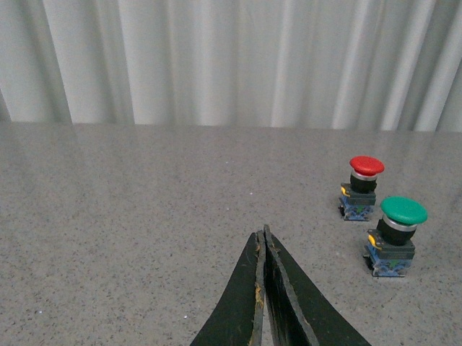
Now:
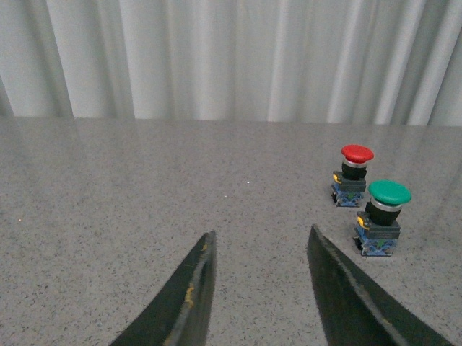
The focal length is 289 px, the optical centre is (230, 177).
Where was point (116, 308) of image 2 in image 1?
[110, 337]
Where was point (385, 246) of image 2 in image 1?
[398, 267]
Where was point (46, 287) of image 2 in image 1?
[36, 312]
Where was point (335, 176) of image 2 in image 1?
[343, 189]
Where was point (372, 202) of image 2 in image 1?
[384, 220]
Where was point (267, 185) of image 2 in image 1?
[271, 197]
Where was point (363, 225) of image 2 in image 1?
[375, 245]
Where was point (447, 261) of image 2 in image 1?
out of view
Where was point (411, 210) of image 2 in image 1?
[423, 224]
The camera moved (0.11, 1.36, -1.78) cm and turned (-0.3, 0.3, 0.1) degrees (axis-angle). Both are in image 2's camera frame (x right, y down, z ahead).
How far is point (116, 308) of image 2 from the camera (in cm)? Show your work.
In image 1: (110, 337)
Lens distortion: small
Corrected for the turn = (110, 337) rotated by (0.3, -0.3, -0.1) degrees = (109, 336)
Disparity in y = 336 - 308 = 28 px
Pixels from centre = 336 - 177 = 159 px
Depth = (focal length * move down - pixels from centre * move ahead) / disparity = (289 * 1.36 - 159 * (-1.78)) / 28 = (393.04 - (-283.02)) / 28 = 676.06 / 28 = 24.1 cm
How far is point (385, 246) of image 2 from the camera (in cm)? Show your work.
In image 1: (398, 267)
Lens distortion: small
Corrected for the turn = (398, 267) rotated by (0.3, -0.3, -0.1) degrees = (396, 265)
Disparity in y = 265 - 246 = 19 px
Pixels from centre = 265 - 177 = 88 px
Depth = (focal length * move down - pixels from centre * move ahead) / disparity = (289 * 1.36 - 88 * (-1.78)) / 19 = (393.04 - (-156.64)) / 19 = 549.68 / 19 = 28.9 cm
